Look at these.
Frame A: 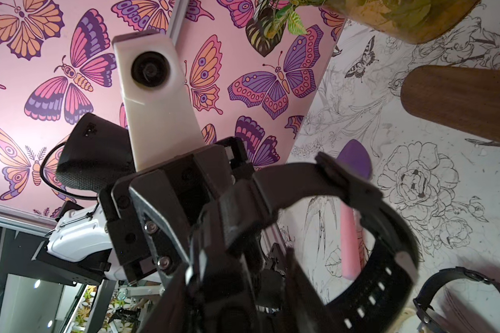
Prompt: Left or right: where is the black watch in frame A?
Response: right

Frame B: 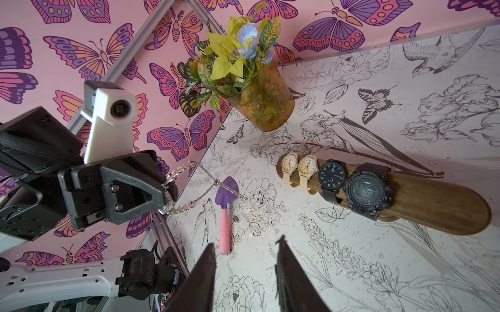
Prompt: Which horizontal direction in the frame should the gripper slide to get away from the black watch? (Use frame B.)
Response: left

